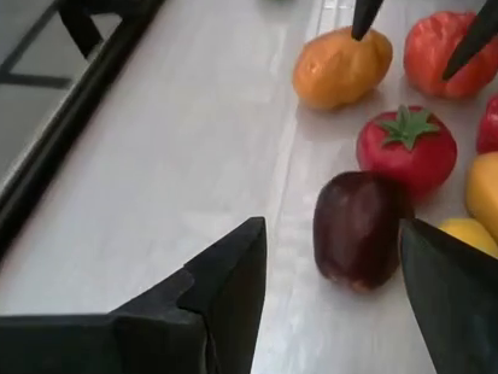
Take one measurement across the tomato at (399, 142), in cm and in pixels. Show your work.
Physical size ≈ 6.6 cm
Opposite edges: (368, 123), (450, 173)
Apparent size = √((450 - 368)² + (173 - 123)²) = 96 px
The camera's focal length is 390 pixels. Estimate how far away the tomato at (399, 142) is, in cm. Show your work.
Depth = focal length · physical size / apparent size = 390 · 6.6 / 96 = 26.8 cm
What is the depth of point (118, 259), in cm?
28.6
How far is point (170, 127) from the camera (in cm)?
35.3
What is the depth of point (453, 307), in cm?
7.7
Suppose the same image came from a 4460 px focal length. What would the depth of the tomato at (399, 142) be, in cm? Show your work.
Depth = focal length · physical size / apparent size = 4460 · 6.6 / 96 = 306.6 cm
